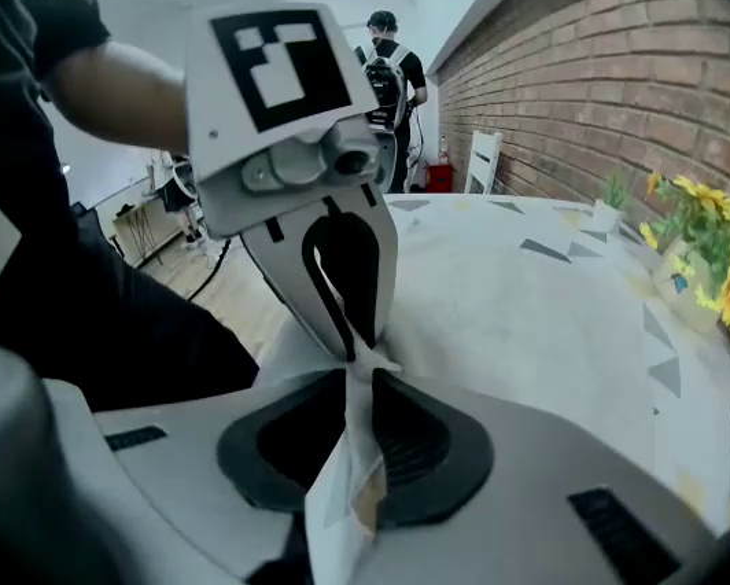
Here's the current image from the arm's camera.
Give an estimate of the distance between pixel (538, 139) and pixel (238, 330). I need it in millimetres. No need to be exact.
Answer:
Straight line: 1702 millimetres.
In this image, which is closer: pixel (538, 139) or pixel (238, 330)?
Answer:
Pixel (538, 139) is closest.
Tell me which of pixel (421, 300) and pixel (251, 438) is more distant from the lens.
Answer:
Pixel (421, 300) is the more distant one.
Say whether pixel (198, 280) sits closer to the lens than pixel (319, 382) does.
Answer:
no
